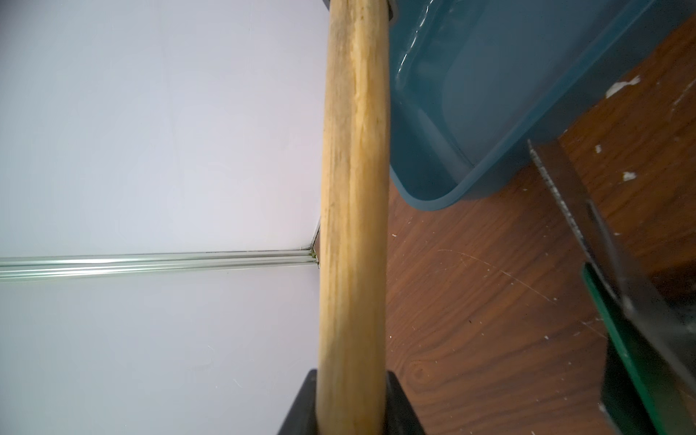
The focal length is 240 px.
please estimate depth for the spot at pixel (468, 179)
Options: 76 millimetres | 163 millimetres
163 millimetres
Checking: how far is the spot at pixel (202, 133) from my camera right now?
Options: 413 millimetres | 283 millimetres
413 millimetres
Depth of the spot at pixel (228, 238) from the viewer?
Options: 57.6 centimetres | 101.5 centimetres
57.6 centimetres
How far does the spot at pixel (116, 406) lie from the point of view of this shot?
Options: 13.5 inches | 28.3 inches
13.5 inches
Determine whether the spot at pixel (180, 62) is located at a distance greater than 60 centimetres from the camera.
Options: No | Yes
No
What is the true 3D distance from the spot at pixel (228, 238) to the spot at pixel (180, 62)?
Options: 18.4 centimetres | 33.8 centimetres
33.8 centimetres
